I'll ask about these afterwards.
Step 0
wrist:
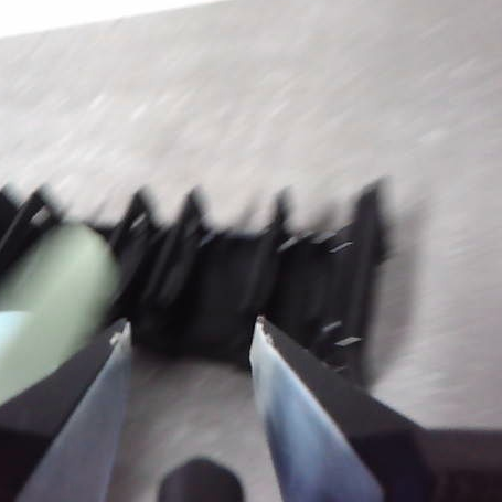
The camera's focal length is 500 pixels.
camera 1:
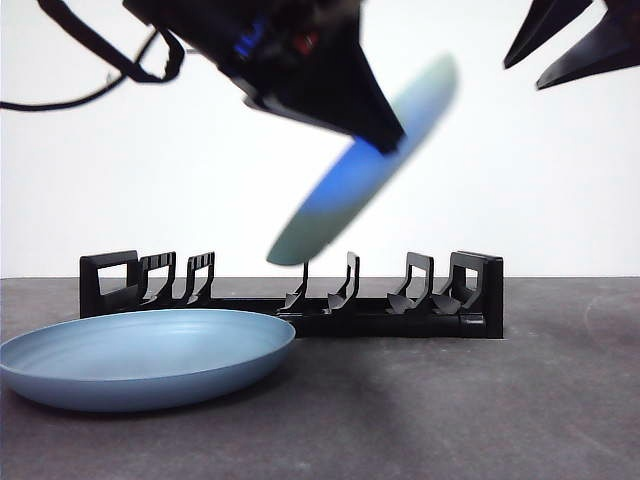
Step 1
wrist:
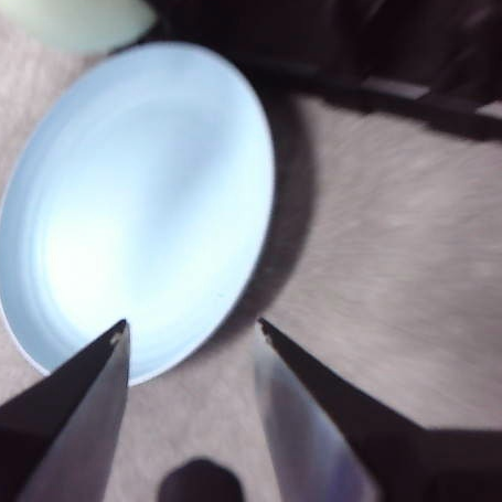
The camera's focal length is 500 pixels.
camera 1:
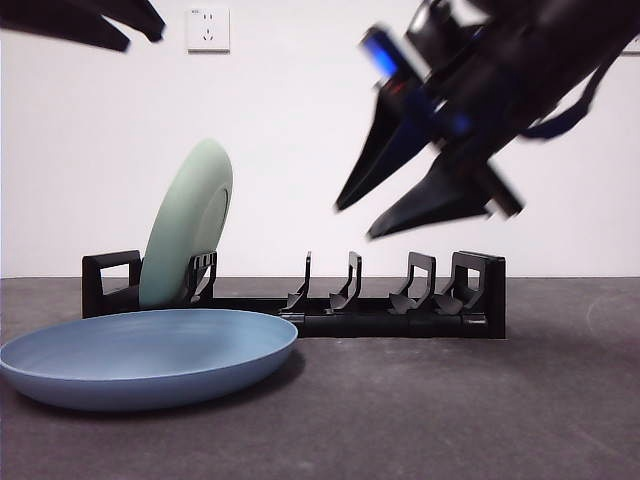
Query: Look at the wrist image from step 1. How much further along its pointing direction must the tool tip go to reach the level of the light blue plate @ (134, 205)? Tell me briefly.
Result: About 17.7cm along the axis.
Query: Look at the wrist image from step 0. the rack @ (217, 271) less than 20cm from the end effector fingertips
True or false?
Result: false
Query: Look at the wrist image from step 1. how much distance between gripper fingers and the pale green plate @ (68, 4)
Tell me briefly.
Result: Around 19.2cm to the pale green plate @ (68, 4).
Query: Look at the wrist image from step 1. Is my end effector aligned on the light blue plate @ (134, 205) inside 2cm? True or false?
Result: false
